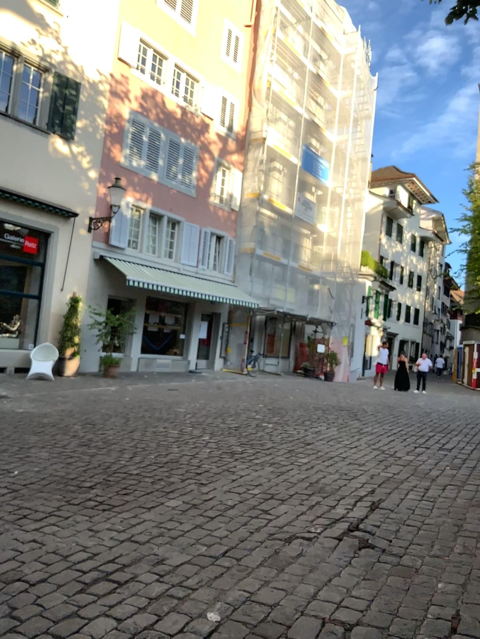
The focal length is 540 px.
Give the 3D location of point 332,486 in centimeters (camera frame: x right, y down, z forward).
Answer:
(79, 147, 451)

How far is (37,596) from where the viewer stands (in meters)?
2.54

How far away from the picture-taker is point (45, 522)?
138 inches

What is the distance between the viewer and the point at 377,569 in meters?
2.93

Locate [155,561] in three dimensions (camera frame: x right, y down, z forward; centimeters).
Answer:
(-46, 137, 295)

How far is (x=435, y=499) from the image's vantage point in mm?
4227

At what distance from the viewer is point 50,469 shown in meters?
4.81

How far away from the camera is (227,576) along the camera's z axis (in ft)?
9.16

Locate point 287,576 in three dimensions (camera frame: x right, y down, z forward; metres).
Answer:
(0.25, 1.39, 2.81)

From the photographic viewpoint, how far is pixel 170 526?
3494 millimetres

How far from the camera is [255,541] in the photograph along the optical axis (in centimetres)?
327

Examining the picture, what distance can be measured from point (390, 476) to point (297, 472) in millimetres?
833

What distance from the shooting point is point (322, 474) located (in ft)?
16.0

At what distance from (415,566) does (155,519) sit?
168cm
